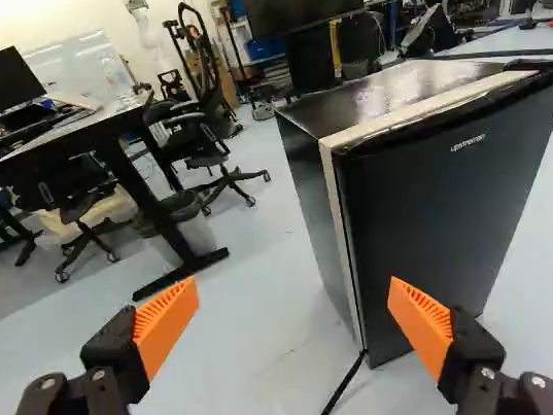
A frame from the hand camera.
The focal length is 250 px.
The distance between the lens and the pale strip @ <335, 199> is 467 mm.
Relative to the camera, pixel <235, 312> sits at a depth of 1155 mm.
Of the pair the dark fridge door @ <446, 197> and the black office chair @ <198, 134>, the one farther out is the black office chair.
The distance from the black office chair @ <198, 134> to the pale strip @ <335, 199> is 1463 mm.
